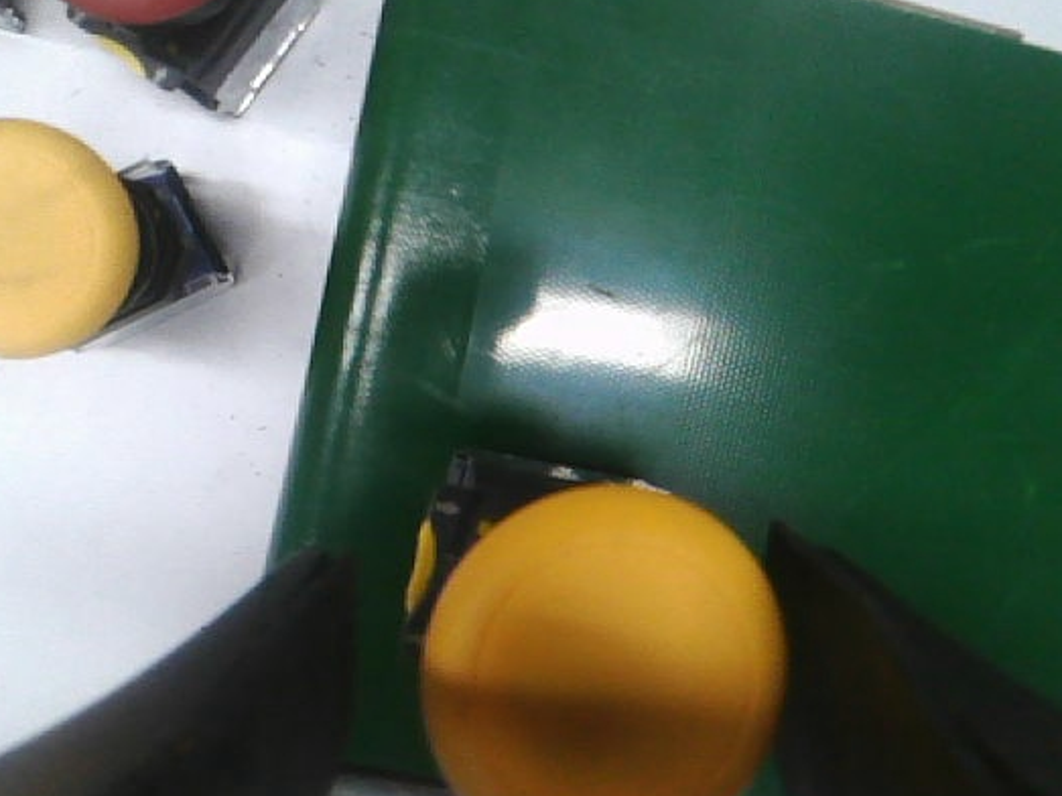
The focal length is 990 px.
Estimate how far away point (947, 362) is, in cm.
18.2
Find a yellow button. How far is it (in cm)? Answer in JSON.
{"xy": [23, 234], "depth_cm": 16.0}
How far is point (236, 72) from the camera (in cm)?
21.3
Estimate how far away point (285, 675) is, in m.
0.096
